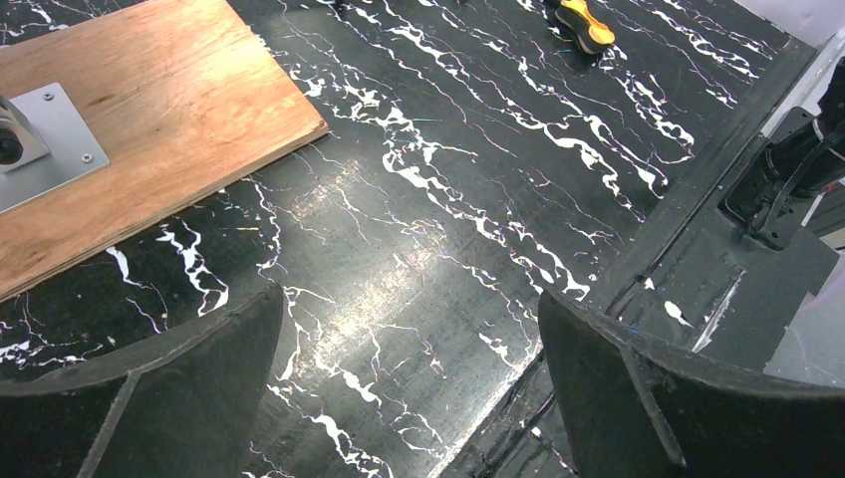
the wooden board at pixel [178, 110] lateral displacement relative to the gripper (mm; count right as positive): -206
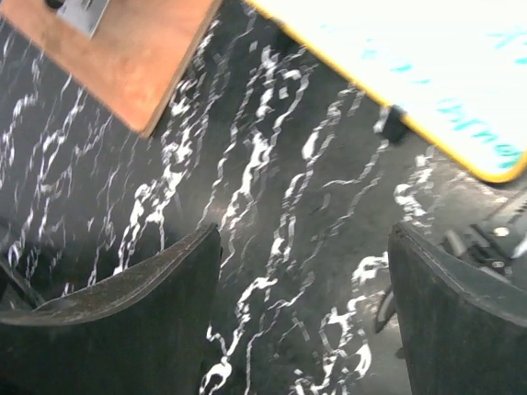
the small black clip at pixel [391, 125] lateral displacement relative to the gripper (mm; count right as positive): 76
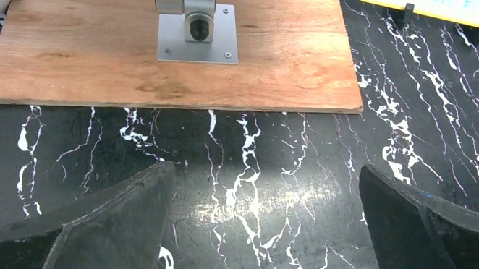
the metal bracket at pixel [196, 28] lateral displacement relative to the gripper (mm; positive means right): -83
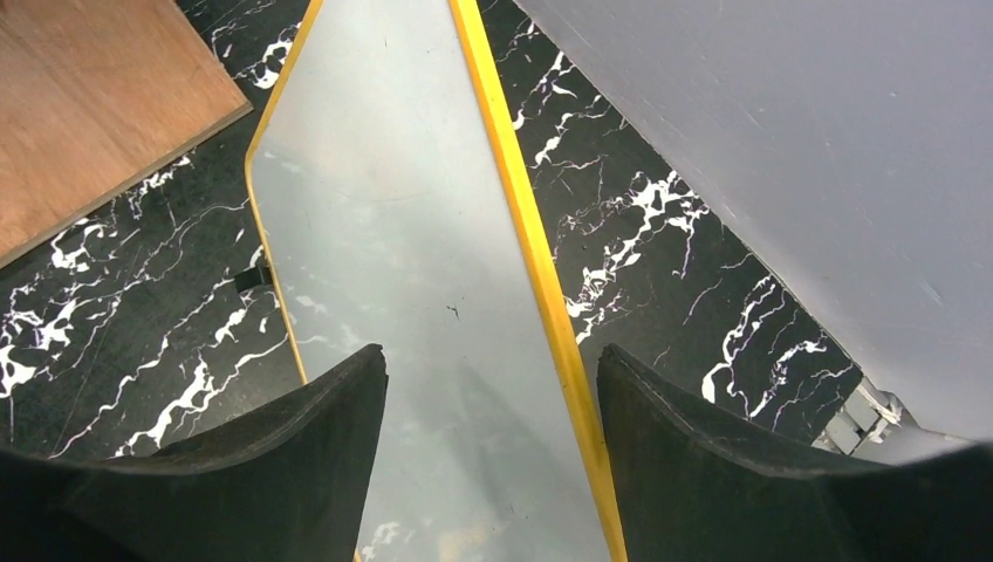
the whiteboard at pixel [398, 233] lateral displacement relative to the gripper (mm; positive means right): -33
